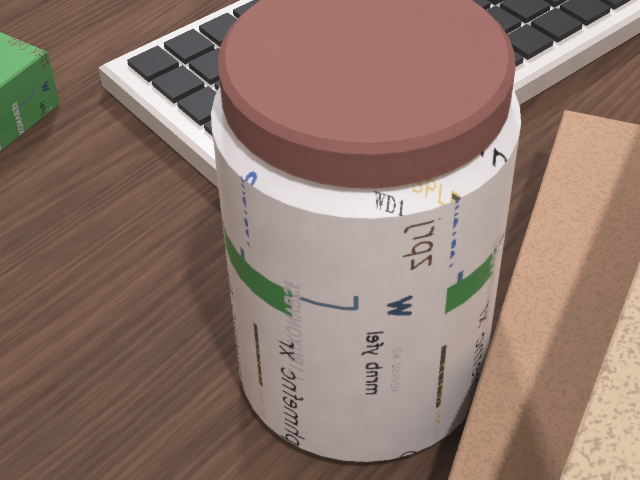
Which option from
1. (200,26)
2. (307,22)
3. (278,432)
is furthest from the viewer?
(200,26)

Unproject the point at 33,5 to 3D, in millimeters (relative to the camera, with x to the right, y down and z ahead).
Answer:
(-139, -114, 544)

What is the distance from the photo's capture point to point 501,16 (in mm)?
502

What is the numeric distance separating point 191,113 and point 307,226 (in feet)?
0.620

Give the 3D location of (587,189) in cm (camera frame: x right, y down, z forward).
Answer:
(9.4, -1.8, 39.5)

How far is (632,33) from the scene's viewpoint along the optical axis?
51.2cm

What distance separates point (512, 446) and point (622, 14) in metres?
0.259

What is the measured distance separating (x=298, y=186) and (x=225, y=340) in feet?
0.428

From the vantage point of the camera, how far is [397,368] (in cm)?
32.1

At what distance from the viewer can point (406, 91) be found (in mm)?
278

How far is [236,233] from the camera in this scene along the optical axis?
0.308 m

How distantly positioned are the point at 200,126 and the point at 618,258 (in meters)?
0.179

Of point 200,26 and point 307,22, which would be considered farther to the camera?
point 200,26

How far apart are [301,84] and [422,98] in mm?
31

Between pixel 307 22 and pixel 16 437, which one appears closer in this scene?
pixel 307 22

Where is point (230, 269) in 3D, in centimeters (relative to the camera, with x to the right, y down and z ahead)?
(-2.6, 0.9, 33.1)

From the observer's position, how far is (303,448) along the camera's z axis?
35.7 centimetres

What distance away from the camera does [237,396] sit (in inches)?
14.95

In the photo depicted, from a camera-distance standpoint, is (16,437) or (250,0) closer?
(16,437)

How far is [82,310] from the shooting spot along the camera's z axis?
408mm

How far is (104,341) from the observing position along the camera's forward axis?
0.397m

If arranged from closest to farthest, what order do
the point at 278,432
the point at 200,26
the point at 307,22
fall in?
1. the point at 307,22
2. the point at 278,432
3. the point at 200,26

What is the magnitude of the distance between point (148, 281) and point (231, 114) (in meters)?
0.147
